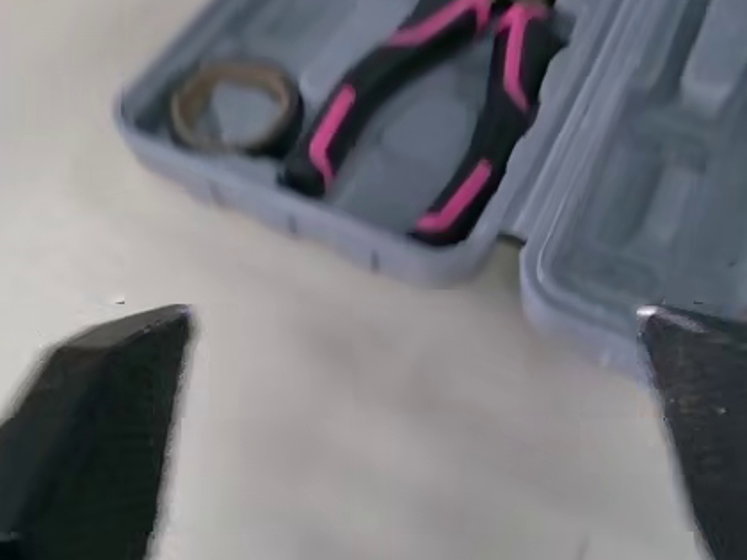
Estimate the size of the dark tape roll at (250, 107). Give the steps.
Actual size ≈ 4.2 cm
Edge pixels: (167, 101), (302, 111)
Apparent size = √((302 - 167)² + (111 - 101)²) = 135 px
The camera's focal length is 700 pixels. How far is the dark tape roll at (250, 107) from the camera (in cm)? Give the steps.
Distance = focal length × actual size / apparent size = 700 × 4.2 / 135 = 21.8 cm
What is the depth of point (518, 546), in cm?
15.8
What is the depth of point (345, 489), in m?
0.165
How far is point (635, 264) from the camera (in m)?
0.190
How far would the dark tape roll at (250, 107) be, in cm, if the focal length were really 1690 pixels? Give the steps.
Distance = focal length × actual size / apparent size = 1690 × 4.2 / 135 = 52.6 cm
